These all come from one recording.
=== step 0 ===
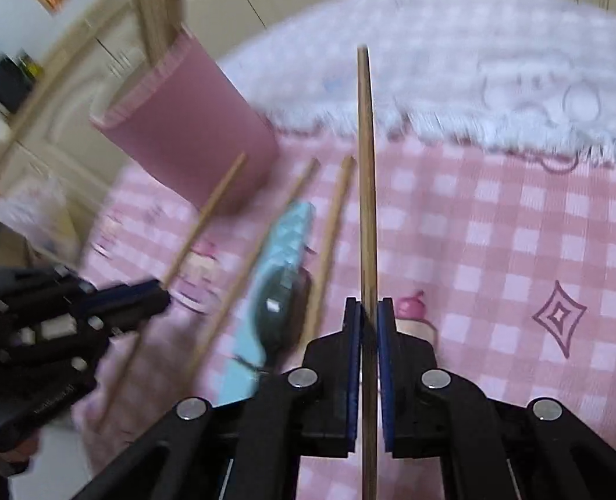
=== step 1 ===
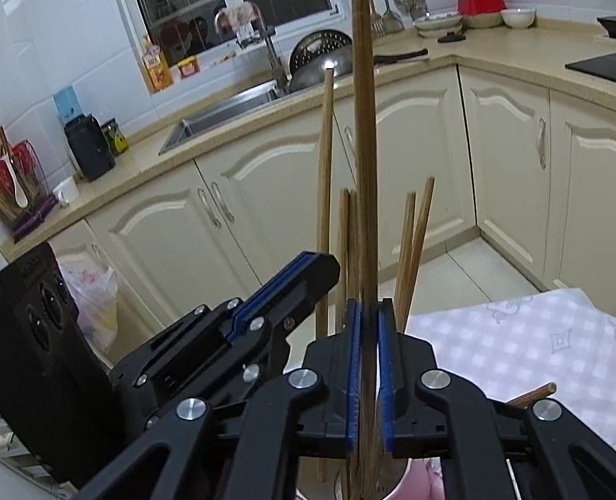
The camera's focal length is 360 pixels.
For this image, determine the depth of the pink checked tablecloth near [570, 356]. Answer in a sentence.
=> The z-distance from the camera to the pink checked tablecloth near [570, 356] is 25.9 centimeters.
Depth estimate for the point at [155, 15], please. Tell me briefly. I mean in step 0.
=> The depth of the point at [155, 15] is 17.4 centimeters.
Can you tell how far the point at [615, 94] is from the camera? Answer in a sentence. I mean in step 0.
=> The camera sees the point at [615, 94] at a depth of 14.1 centimeters.
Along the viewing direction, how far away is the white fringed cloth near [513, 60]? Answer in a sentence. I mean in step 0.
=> The distance from the camera to the white fringed cloth near [513, 60] comes out to 18.4 centimeters.
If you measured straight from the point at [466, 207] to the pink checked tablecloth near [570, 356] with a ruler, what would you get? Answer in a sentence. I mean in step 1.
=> Measured point to point, the point at [466, 207] and the pink checked tablecloth near [570, 356] are 112.8 centimeters apart.
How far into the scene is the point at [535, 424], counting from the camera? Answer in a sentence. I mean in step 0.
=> The camera sees the point at [535, 424] at a depth of 5.8 centimeters.
